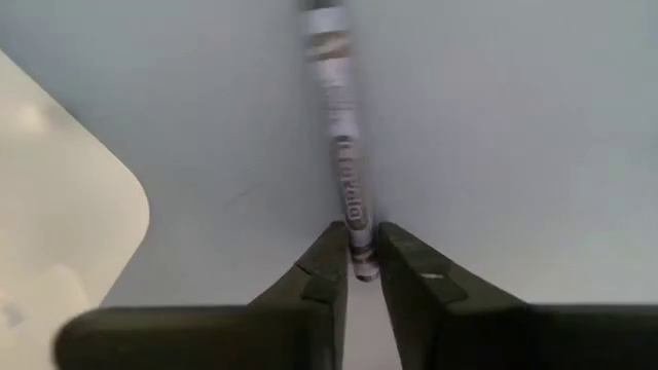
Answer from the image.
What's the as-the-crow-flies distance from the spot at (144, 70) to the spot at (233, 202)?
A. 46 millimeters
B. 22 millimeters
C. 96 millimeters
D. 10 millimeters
A
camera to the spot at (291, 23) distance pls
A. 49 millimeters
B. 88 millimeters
B
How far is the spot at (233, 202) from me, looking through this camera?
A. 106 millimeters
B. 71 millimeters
A
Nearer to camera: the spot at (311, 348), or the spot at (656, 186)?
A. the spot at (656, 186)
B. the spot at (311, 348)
B
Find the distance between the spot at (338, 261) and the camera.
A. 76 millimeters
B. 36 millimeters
A
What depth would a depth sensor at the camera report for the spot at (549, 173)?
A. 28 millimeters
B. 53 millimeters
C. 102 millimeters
C
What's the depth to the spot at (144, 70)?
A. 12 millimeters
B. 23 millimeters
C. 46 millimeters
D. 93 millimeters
D
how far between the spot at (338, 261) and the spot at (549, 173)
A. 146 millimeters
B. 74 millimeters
B
